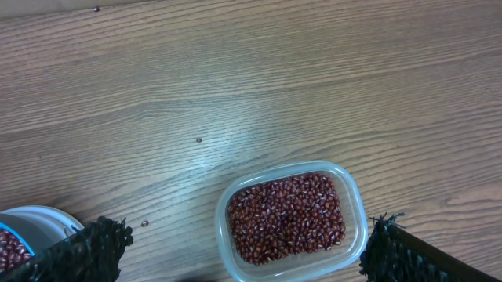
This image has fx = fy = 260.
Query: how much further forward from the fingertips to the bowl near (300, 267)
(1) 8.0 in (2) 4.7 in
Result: (2)
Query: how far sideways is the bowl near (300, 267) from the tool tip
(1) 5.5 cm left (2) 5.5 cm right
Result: (2)
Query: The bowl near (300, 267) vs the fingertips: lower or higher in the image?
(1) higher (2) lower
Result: (2)
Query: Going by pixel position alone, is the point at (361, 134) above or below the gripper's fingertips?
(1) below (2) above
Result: (2)
